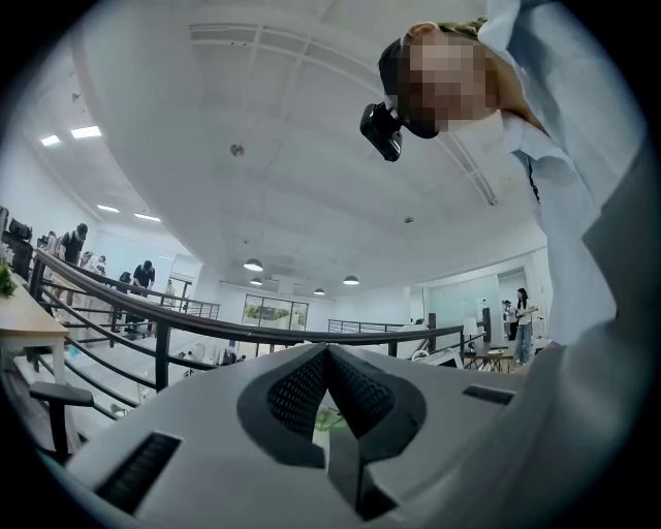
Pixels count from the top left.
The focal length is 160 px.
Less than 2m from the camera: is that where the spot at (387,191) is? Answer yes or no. no
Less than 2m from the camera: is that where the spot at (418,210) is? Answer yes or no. no
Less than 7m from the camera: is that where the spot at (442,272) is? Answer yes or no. yes
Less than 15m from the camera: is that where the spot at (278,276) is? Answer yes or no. yes
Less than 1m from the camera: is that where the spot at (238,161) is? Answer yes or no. no
